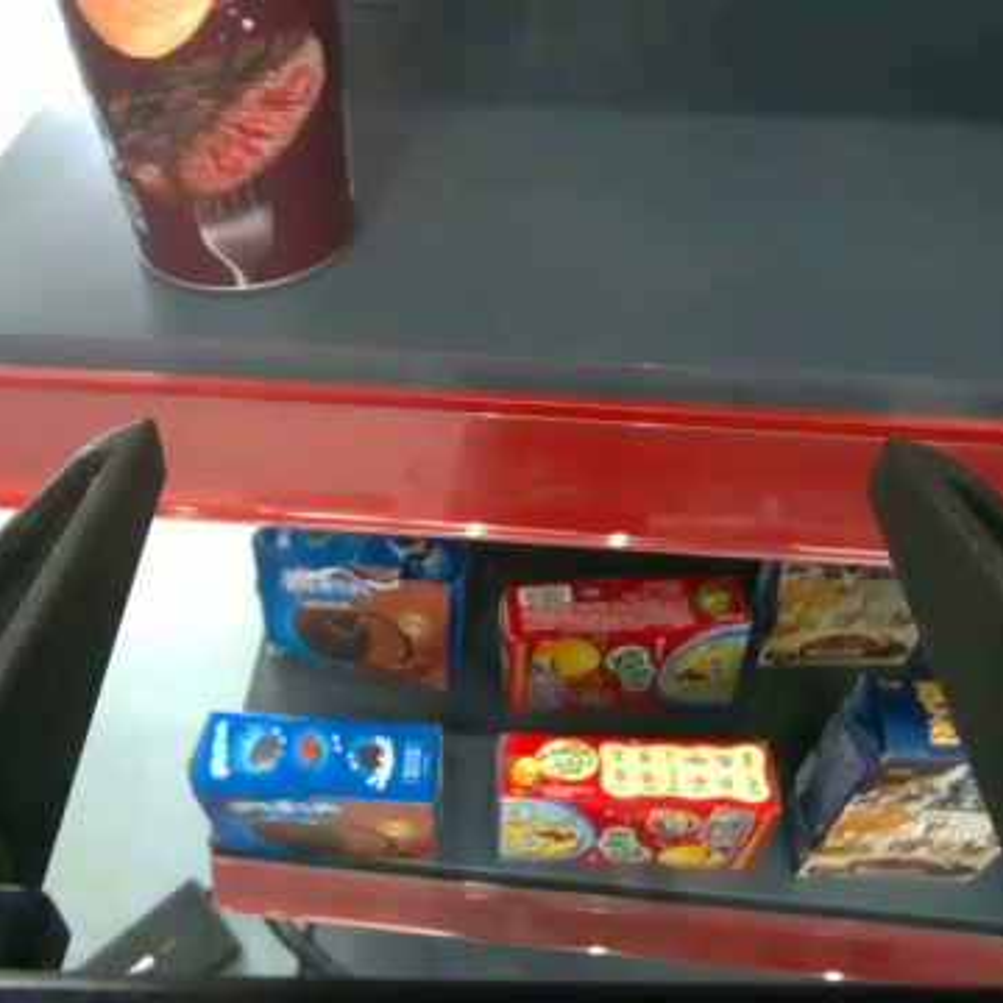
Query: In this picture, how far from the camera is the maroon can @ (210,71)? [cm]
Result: approximately 21 cm
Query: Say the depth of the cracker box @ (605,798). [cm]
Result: approximately 48 cm
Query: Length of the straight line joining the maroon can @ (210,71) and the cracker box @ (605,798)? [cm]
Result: approximately 40 cm
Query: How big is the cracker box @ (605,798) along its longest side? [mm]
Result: approximately 147 mm
